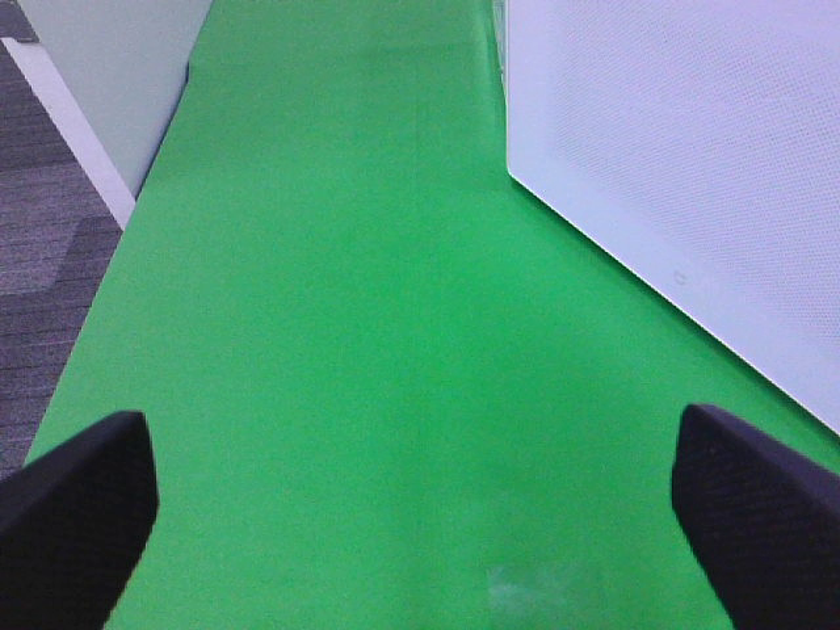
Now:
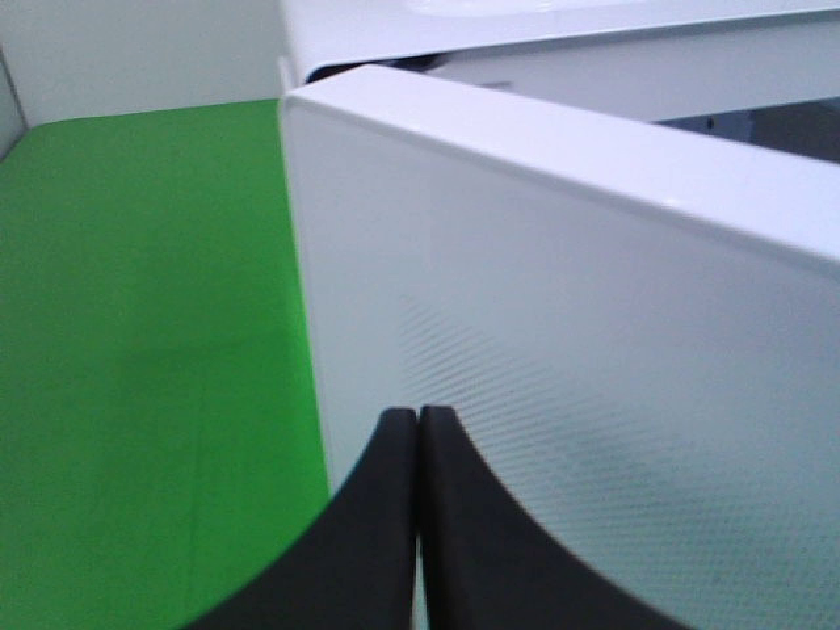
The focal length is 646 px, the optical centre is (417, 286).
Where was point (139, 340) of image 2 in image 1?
[373, 42]
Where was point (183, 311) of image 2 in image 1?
[400, 25]
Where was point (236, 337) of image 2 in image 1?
[439, 44]
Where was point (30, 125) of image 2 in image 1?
out of view
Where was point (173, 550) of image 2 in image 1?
[406, 150]
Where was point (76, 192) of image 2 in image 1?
out of view
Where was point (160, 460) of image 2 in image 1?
[394, 108]
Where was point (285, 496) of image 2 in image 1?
[471, 131]
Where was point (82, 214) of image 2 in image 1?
out of view
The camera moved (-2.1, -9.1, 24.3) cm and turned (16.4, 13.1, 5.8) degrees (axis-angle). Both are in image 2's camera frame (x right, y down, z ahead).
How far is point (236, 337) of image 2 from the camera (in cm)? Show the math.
Same point in image 1: (439, 44)
Lens distortion: small
Without the rotation = (439, 44) rotated by (-16.4, -13.1, -5.8) degrees = (278, 243)
Parallax in y = 243 - 337 = -94 px
Pixels from centre = 243 - 286 = -43 px
Depth = (focal length * move down - pixels from centre * move ahead) / parallax = (646 * (-9.1) - (-43) * 24.3) / (-94) = (-5878.6 - (-1044.9)) / (-94) = -4833.7 / (-94) = 51.4 cm
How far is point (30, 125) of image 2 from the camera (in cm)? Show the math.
Same point in image 1: out of view, so can't triangulate
Depth by eye: about 91.5 cm
